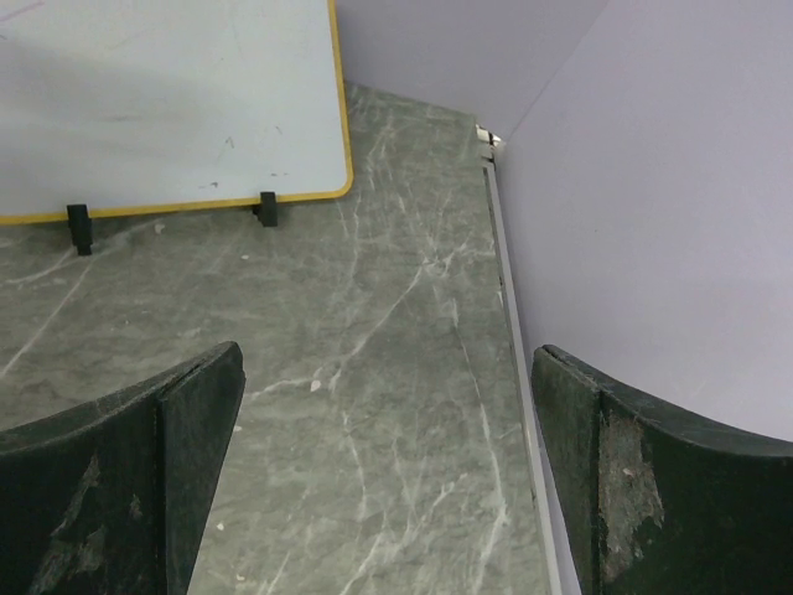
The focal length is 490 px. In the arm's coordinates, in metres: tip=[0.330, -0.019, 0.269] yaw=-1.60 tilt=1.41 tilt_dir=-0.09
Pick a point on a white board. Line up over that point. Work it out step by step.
White board: at (144, 105)
Spot straight below the gripper: (288, 478)
Gap right in the picture ≈ -0.157 m
Gap up in the picture ≈ 0.265 m
Picture right, in the arm's axes = (cos(yaw), sin(yaw)) = (cos(-1.60), sin(-1.60)) = (-0.029, -1.000)
Picture up, in the arm's axes = (-sin(yaw), cos(yaw)) = (1.000, -0.029)
Move = gap right × picture right + gap up × picture up = -0.157 × (-0.029, -1.000) + 0.265 × (1.000, -0.029) = (0.270, 0.149) m
Goal = tip + move = (0.330, -0.019) + (0.270, 0.149) = (0.600, 0.130) m
Distance to move = √(0.270² + 0.149²) = 0.308 m
Lined up before the move (within 0.02 m)? 0.308 ≥ 0.02, so no
